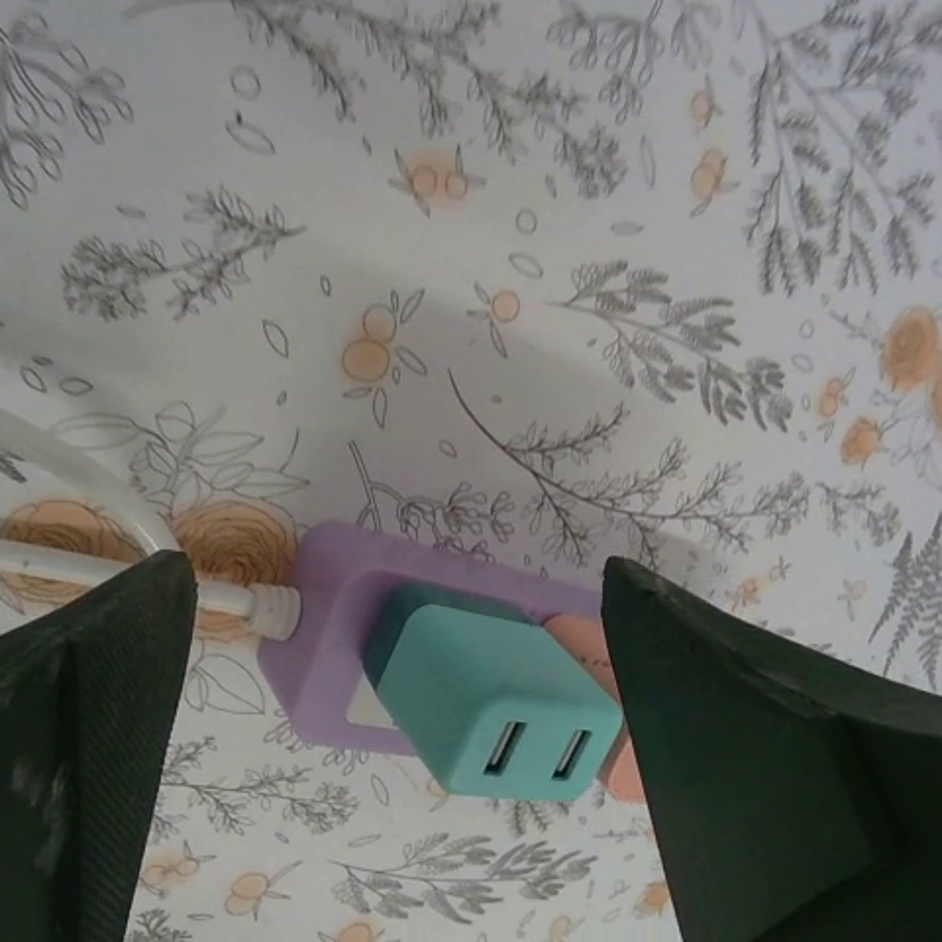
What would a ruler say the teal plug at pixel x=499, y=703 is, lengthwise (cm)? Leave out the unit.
5.9
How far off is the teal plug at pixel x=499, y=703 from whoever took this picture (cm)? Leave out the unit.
14.7
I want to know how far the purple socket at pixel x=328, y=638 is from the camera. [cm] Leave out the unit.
18.2
